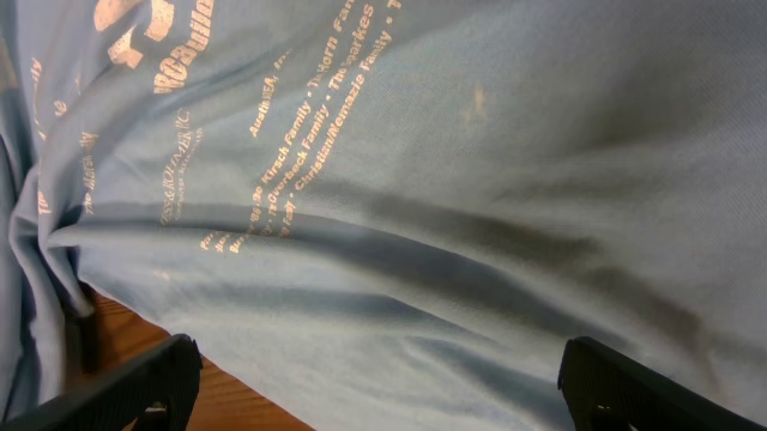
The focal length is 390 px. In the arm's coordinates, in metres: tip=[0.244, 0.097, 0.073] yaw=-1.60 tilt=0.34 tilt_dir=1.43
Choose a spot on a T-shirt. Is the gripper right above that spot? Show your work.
T-shirt: pixel (390, 190)
Where the gripper would land: (445, 225)
Gap right in the picture ≈ -0.026 m
Gap up in the picture ≈ 0.012 m
Picture right, in the arm's axes = (cos(yaw), sin(yaw)) = (cos(-1.60), sin(-1.60)) = (-0.029, -1.000)
Picture up, in the arm's axes = (-sin(yaw), cos(yaw)) = (1.000, -0.029)
Move = gap right × picture right + gap up × picture up = -0.026 × (-0.029, -1.000) + 0.012 × (1.000, -0.029) = (0.013, 0.026) m
Goal = tip + move = (0.244, 0.097) + (0.013, 0.026) = (0.257, 0.123) m
Distance to move = √(0.013² + 0.026²) = 0.029 m
Lined up (within 0.02 m)? 0.029 ≥ 0.02, so no
